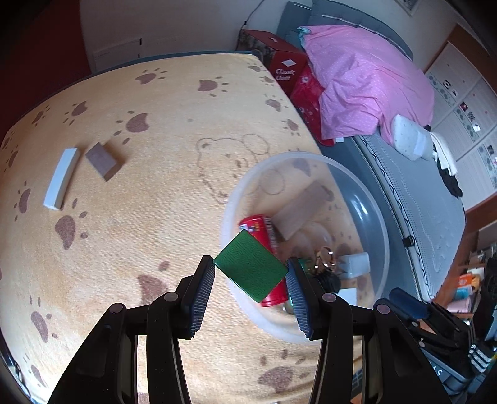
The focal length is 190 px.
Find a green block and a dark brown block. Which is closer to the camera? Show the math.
Green block: at (245, 261), depth ≈ 10.8 cm
Dark brown block: at (104, 163), depth ≈ 18.4 cm
Comparison: 10.8 < 18.4
Closer: green block
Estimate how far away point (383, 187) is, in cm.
85.0
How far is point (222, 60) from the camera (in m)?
0.33
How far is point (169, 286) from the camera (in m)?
0.17
